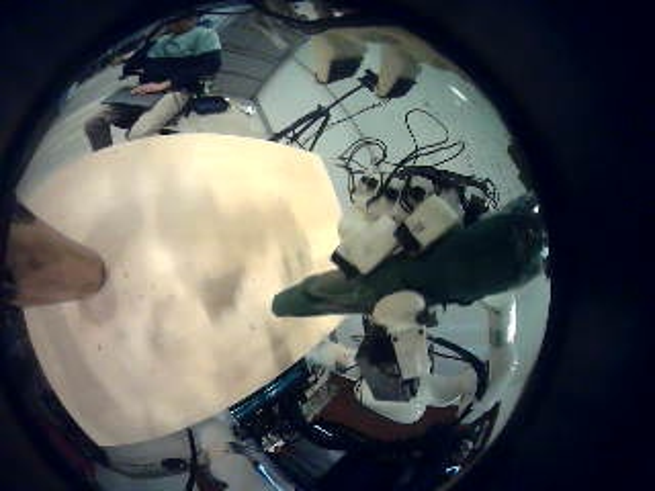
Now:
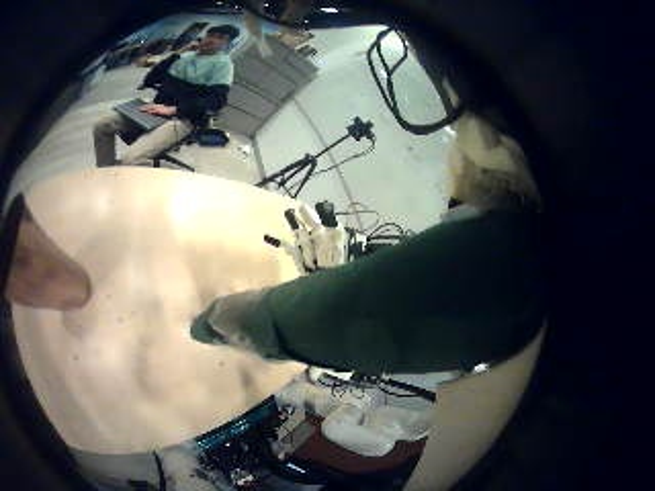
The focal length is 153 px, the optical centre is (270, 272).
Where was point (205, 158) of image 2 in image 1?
[207, 125]
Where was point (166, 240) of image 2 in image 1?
[178, 206]
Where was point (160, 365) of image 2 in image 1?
[188, 337]
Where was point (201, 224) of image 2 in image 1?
[214, 184]
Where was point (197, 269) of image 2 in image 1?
[216, 231]
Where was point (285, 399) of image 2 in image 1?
[315, 361]
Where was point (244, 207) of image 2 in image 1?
[258, 162]
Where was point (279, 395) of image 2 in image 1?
[309, 357]
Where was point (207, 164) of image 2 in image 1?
[211, 131]
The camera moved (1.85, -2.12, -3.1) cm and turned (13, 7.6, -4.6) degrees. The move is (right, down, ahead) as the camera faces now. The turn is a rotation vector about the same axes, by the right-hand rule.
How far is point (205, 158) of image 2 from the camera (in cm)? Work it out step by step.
In image 1: (207, 125)
Lens distortion: too large to triangulate
Estimated depth ≈ 120.5 cm
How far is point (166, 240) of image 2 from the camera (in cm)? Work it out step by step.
In image 1: (178, 206)
Lens distortion: too large to triangulate
Estimated depth ≈ 33.1 cm
